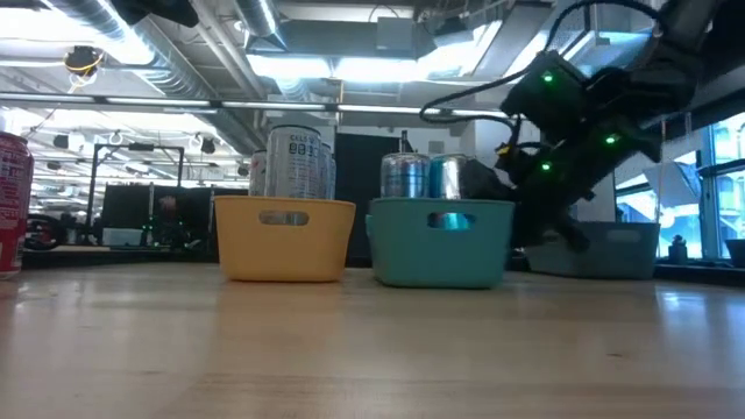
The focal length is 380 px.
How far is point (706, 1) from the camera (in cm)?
37.5
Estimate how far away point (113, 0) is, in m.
0.372
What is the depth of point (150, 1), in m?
0.327
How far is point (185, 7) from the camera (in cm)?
33.4
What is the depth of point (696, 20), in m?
0.373
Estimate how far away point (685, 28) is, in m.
0.373
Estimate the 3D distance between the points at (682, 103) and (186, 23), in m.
0.462
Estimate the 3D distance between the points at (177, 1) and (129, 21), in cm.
11.1
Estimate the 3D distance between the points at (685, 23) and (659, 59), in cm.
5.6
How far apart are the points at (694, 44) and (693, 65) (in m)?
0.032
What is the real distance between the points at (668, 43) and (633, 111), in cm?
6.9
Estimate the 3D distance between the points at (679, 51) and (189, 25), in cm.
45.7
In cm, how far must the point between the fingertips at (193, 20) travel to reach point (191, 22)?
0.5
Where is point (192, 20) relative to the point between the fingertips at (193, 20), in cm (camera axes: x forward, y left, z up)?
-0.5, -0.1, -0.2
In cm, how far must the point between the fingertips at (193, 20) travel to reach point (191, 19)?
0.6
